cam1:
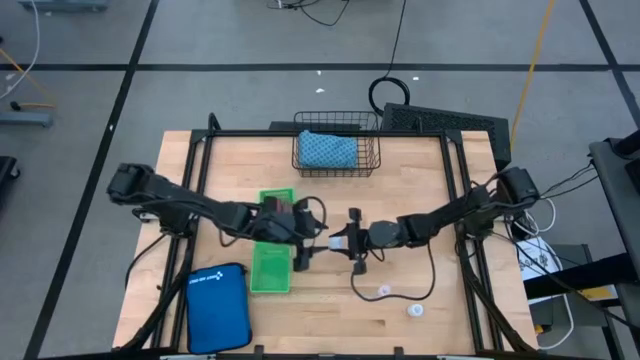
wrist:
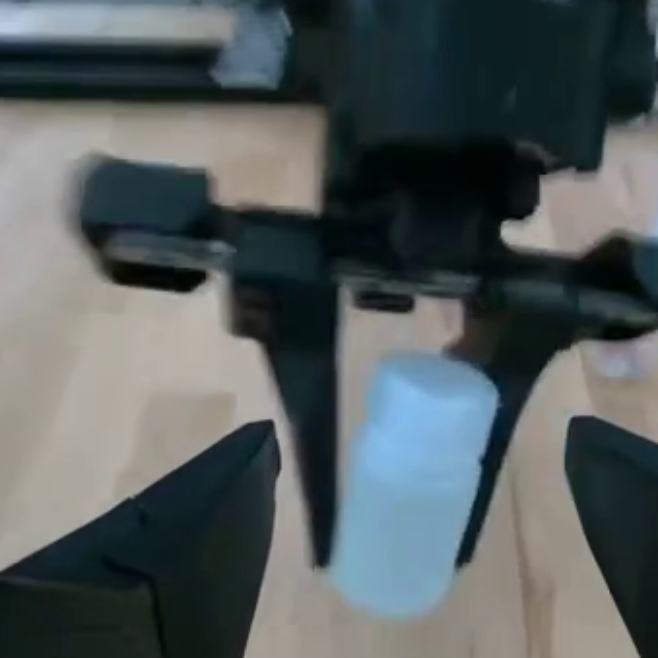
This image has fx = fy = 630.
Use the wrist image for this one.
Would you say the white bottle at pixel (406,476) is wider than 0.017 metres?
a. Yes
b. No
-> a.
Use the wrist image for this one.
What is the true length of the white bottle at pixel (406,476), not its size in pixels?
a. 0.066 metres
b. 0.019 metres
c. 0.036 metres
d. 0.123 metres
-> a.
